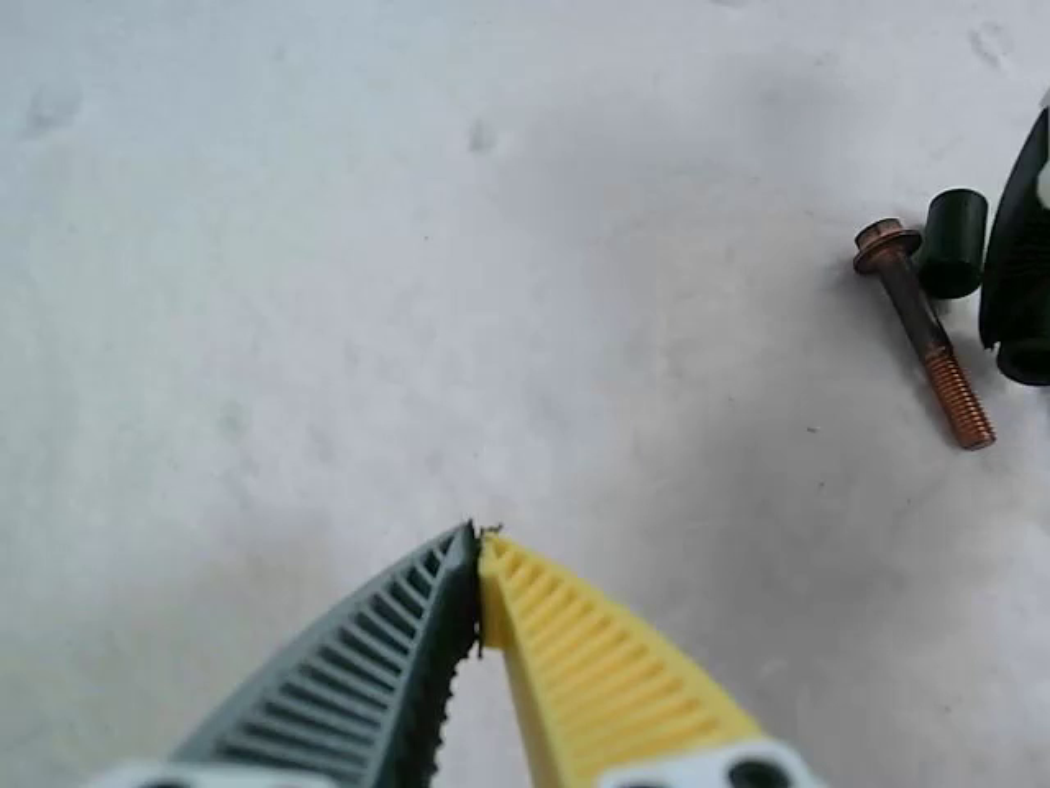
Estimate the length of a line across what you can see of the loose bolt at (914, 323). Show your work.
Actual size ≈ 7.7 cm
Endpoints: (876, 222), (961, 447)
Size in the image = sqrt((961 - 876)^2 + (447 - 222)^2) = 241 px
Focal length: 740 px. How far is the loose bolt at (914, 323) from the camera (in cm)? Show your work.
Depth = focal length * actual size / size in the image = 740 * 7.7 / 241 = 23.6 cm
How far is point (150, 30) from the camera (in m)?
0.306
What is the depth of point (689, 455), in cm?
21.4
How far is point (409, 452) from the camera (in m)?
0.213
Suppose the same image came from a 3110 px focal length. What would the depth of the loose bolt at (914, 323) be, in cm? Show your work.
Depth = focal length * actual size / size in the image = 3110 * 7.7 / 241 = 99.4 cm
